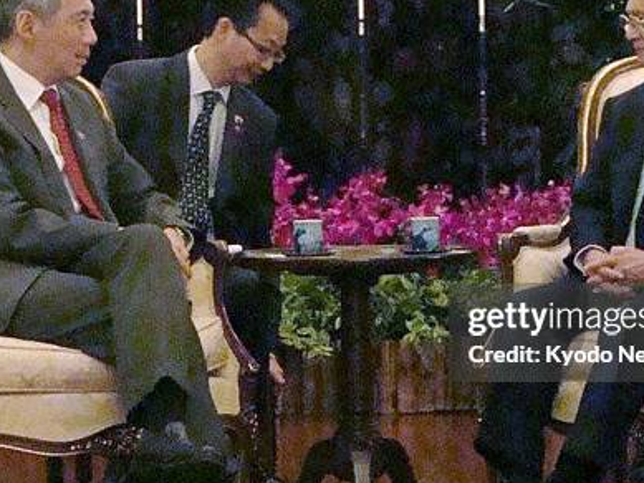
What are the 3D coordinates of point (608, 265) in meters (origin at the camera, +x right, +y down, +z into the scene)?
(0.61, 0.05, 8.05)

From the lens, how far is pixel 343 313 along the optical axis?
8908 millimetres

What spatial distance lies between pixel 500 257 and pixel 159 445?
1413 millimetres

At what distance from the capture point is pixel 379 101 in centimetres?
1483

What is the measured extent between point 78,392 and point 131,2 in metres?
6.88

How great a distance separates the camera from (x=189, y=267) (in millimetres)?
8324

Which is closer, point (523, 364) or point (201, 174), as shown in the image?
point (523, 364)

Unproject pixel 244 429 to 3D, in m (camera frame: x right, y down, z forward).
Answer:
(-0.17, 0.41, 8.28)

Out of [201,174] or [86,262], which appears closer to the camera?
[86,262]

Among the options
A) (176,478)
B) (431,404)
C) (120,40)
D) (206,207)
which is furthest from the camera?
(120,40)

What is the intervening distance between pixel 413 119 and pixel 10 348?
7232mm

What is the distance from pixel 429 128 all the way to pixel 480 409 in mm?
6644

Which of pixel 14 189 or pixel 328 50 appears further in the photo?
pixel 328 50

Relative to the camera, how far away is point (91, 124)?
28.7ft

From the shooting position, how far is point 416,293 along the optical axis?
12.4 m

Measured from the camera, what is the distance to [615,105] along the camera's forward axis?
870cm

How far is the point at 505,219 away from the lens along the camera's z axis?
12.9m

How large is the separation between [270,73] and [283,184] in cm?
184

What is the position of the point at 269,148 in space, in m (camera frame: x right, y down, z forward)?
(-0.14, -0.24, 9.84)

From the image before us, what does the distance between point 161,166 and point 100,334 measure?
183 cm

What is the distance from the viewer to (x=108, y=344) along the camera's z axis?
7.75 metres

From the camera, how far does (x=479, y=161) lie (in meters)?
15.1

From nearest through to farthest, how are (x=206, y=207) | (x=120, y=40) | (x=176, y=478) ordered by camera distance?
(x=176, y=478) < (x=206, y=207) < (x=120, y=40)
